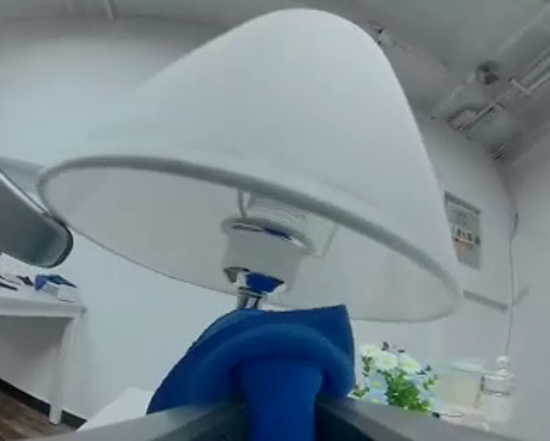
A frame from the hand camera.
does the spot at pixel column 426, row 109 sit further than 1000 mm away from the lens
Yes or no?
Yes
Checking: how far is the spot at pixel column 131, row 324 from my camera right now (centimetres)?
128.1 cm
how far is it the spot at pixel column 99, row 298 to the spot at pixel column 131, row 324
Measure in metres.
0.253 m
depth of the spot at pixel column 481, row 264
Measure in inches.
65.8 in
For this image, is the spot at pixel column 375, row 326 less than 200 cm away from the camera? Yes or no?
Yes
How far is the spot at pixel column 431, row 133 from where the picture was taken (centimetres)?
206.7 cm
